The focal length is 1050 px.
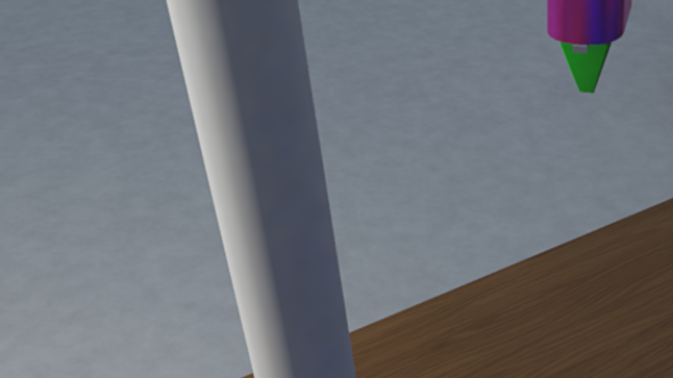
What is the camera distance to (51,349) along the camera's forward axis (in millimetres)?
2360

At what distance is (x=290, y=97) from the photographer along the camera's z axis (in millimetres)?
527

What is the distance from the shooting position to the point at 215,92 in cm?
51.7

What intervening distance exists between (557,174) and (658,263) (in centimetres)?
172.0

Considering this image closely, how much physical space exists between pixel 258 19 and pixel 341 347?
0.23m

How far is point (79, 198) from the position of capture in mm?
2905

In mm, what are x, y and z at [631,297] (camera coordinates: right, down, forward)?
(334, 123, 1174)

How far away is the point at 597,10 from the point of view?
72.2 cm

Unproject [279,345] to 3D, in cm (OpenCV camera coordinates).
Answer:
(-3.3, 9.1, 61.7)

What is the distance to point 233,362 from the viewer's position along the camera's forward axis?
7.531ft

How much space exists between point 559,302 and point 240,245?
2.208 ft

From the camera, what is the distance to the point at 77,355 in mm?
2338

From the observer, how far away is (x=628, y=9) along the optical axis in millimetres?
762

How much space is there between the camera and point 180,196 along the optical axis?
289.6 cm

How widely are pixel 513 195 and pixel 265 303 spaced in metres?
2.30

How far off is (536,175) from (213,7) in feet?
8.25

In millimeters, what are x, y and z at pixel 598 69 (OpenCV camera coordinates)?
(196, -90, 775)
